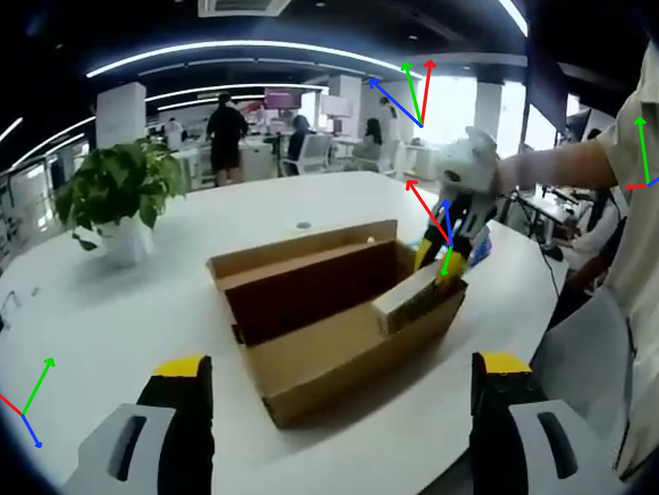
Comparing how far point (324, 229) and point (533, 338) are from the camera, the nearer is point (533, 338).
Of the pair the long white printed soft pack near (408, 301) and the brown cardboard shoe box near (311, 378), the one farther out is the long white printed soft pack.
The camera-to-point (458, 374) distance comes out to 26 cm.
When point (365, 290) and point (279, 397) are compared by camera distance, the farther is point (365, 290).
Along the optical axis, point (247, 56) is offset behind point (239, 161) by 95 cm.
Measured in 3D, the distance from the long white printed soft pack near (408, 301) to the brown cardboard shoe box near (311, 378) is 15 cm.
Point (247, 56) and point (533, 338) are 570 cm apart.
